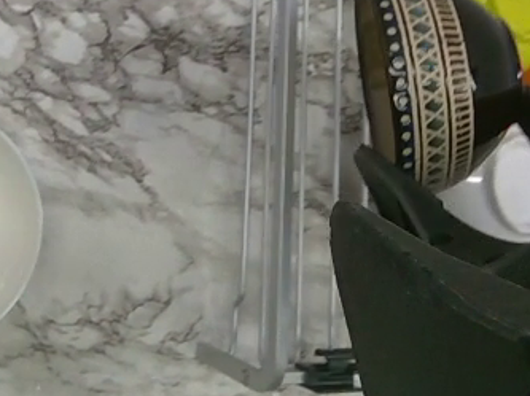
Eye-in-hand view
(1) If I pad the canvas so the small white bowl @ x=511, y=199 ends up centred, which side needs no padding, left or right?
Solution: left
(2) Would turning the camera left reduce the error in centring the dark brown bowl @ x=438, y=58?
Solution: no
